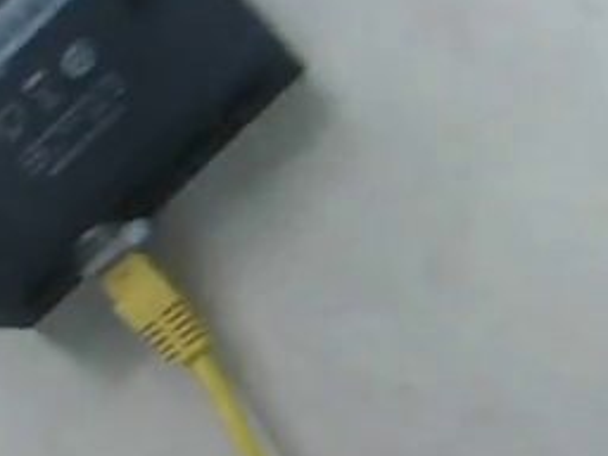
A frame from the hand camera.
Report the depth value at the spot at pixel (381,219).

25.2 centimeters

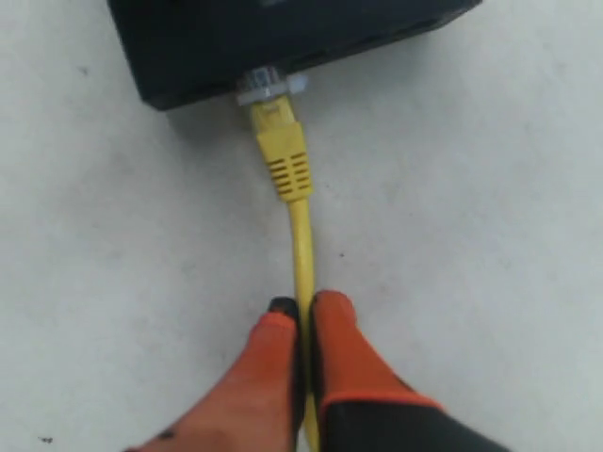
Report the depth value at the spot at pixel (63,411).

14.3 centimeters

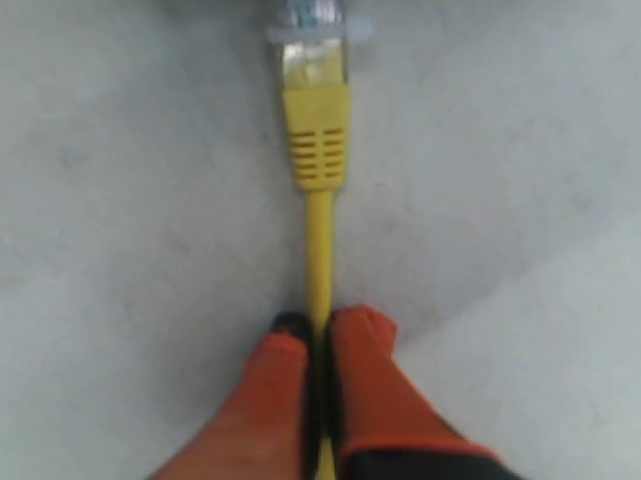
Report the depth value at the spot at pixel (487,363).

14.1 centimeters

